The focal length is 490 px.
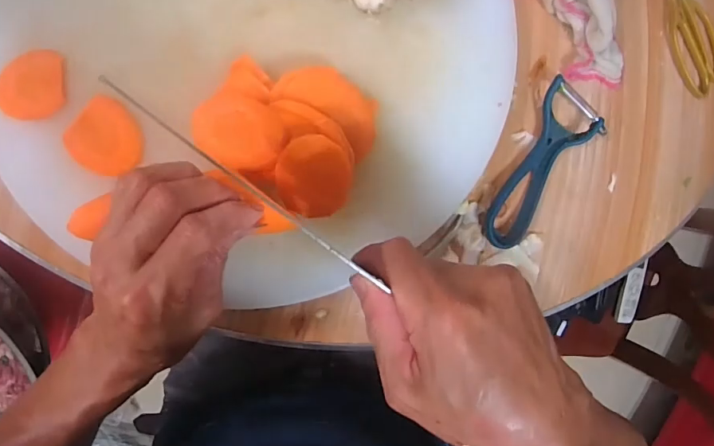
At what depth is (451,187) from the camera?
347 mm

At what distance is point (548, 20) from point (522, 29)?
3.0 centimetres

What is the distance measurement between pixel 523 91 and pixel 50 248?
39.6 centimetres

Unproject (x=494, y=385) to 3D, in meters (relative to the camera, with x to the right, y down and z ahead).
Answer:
(0.064, 0.073, 0.206)

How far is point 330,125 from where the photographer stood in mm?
300

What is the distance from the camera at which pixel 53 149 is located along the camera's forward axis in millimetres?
286

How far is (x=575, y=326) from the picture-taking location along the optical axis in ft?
2.561

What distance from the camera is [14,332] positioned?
19.76 inches

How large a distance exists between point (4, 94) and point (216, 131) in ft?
0.535

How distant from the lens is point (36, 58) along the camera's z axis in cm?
27.4

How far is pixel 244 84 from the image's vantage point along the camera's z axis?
29.5 cm

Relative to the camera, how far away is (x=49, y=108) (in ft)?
0.915

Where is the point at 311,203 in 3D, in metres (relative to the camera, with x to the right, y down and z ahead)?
(-0.029, -0.013, 0.316)

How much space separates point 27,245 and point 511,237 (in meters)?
0.377

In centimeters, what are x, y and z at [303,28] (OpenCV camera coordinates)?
(-3.4, -13.2, 31.5)

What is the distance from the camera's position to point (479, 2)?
0.336 meters

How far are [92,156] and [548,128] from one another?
1.152 feet
